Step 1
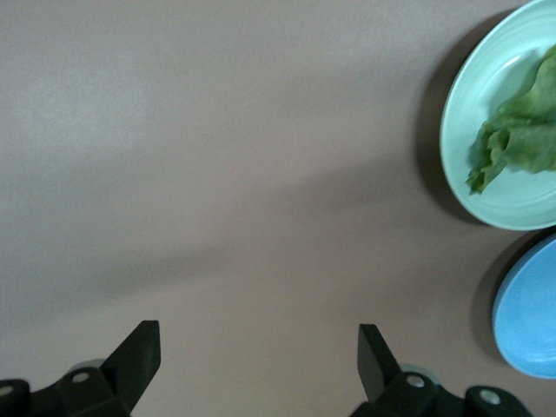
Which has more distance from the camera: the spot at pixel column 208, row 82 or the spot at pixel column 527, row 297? The spot at pixel column 527, row 297
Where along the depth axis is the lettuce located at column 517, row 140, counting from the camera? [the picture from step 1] 0.289 m
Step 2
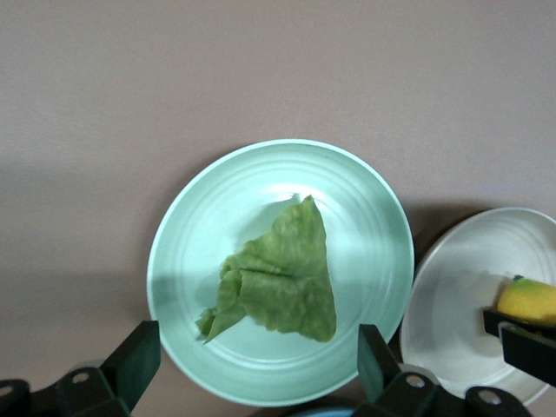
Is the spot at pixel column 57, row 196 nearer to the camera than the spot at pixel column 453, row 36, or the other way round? The spot at pixel column 57, row 196
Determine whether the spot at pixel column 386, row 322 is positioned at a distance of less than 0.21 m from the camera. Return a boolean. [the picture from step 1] False
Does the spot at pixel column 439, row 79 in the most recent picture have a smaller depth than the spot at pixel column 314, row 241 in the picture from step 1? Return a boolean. True
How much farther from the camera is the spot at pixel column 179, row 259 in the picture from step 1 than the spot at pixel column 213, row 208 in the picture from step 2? 0.078 m
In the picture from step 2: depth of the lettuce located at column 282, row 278 0.245 m
